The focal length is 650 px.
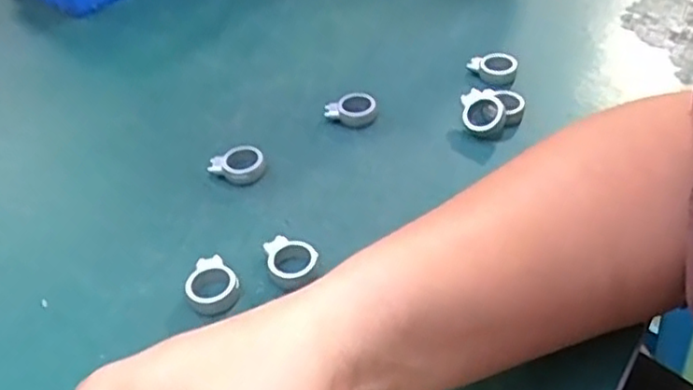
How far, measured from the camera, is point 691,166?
263mm

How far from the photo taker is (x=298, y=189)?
0.387 m

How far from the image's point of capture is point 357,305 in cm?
20.0

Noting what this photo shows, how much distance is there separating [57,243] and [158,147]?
9.2 cm

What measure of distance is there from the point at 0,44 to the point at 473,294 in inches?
19.49

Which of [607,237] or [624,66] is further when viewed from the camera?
[624,66]

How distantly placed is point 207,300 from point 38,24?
1.215 feet

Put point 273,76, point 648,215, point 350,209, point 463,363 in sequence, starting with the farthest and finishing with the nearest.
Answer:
point 273,76, point 350,209, point 648,215, point 463,363

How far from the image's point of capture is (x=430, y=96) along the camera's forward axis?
0.444m

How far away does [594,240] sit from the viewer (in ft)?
0.805

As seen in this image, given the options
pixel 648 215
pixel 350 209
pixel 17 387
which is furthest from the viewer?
pixel 350 209

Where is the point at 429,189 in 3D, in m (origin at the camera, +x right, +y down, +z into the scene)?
(0.049, -0.003, 0.383)

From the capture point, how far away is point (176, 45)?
50.9 cm

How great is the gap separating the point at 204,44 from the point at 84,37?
0.107 meters

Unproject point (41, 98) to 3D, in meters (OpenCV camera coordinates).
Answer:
(-0.223, -0.071, 0.476)

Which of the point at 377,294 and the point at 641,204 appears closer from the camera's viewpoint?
the point at 377,294

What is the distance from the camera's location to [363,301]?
202 millimetres

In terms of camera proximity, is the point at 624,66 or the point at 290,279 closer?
the point at 290,279

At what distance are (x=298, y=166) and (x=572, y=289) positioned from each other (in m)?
0.204

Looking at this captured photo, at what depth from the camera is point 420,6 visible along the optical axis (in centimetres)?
53.3

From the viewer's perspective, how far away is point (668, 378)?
0.530 meters

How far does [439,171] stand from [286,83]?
0.142 meters

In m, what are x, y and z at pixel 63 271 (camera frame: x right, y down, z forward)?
(-0.155, 0.042, 0.356)
